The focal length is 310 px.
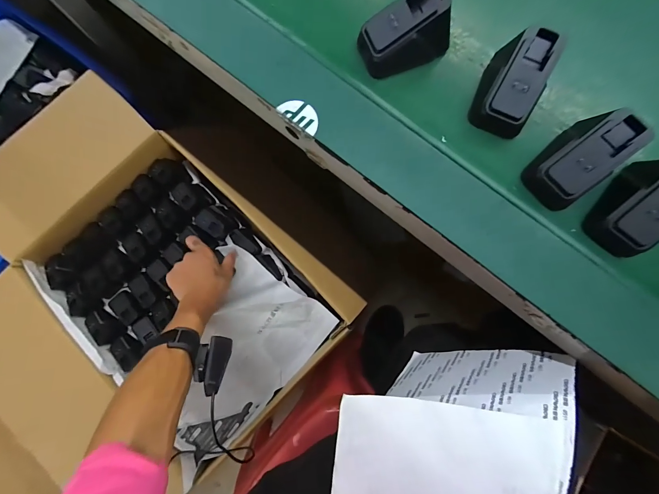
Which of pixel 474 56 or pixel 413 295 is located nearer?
pixel 474 56

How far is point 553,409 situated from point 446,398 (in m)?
0.083

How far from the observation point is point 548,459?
0.228 metres

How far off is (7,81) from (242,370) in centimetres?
88.3

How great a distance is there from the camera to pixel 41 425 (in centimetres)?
51.1

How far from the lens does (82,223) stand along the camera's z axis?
0.577m

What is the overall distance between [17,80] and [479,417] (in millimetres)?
1124

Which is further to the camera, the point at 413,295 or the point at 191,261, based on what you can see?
the point at 413,295

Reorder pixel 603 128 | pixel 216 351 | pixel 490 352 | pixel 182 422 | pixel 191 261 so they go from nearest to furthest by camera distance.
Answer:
pixel 603 128, pixel 490 352, pixel 216 351, pixel 191 261, pixel 182 422

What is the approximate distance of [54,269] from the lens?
1.879ft

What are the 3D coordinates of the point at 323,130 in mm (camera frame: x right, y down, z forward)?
(-5, -95, 249)

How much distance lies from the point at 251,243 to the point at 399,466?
1.513 ft

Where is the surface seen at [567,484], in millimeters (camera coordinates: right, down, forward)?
(173, 173, 221)

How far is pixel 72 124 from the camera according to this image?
55.8 cm

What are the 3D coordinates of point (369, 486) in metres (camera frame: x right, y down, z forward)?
(0.033, 0.196, 0.250)

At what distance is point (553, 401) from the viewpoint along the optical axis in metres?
0.240

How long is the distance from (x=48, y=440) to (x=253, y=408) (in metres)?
0.332

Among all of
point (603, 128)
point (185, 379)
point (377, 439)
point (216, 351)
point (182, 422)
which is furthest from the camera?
point (182, 422)

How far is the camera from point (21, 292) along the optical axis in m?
0.535

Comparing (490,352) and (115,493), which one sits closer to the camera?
(115,493)

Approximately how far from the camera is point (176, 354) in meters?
0.357

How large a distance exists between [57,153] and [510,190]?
2.398ft

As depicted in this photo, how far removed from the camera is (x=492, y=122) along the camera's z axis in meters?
0.239
